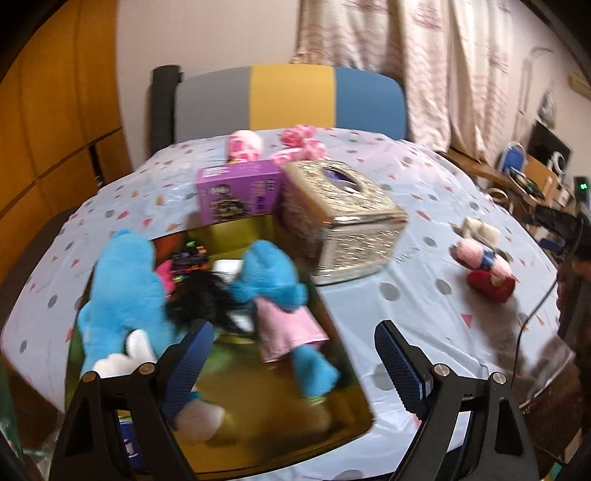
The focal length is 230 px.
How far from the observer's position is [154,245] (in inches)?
10.46

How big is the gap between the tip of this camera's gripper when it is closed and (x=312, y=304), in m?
0.074

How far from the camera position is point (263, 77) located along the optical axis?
762 mm

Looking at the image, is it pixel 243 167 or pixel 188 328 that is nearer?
pixel 188 328

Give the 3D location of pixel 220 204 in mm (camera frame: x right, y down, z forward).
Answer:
(-101, -74, 296)

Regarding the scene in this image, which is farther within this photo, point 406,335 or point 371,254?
point 371,254

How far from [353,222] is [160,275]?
228mm

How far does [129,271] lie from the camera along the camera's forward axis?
190 millimetres

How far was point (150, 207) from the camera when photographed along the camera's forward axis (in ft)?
1.361

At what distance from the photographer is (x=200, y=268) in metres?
0.241

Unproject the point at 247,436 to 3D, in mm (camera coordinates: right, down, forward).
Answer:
(-40, 153, 149)

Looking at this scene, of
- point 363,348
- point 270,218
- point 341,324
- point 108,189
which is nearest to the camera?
point 363,348

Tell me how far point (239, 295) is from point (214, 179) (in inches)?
6.60

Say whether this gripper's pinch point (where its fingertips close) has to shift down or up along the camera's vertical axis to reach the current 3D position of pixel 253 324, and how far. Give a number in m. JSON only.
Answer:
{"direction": "down", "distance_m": 0.031}

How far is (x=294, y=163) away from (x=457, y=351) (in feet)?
1.097

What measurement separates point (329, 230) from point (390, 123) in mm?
988

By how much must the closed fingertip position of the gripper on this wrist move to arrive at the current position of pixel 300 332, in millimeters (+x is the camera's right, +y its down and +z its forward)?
(6, 24, 43)

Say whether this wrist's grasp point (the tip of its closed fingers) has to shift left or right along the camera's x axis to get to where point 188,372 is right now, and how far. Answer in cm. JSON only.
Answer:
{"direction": "left", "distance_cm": 4.2}

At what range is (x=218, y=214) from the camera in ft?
1.002

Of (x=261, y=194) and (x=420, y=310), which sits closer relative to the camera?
(x=420, y=310)

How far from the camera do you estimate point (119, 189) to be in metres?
0.514

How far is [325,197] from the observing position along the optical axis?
23.8 cm

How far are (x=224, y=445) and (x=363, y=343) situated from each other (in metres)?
0.171

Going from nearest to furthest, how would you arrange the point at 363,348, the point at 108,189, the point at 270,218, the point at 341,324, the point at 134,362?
1. the point at 134,362
2. the point at 363,348
3. the point at 341,324
4. the point at 270,218
5. the point at 108,189

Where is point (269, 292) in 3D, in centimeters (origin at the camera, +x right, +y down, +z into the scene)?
(-2.0, 3.0, 19.3)

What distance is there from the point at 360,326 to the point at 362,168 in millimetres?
490

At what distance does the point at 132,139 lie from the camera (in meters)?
1.034
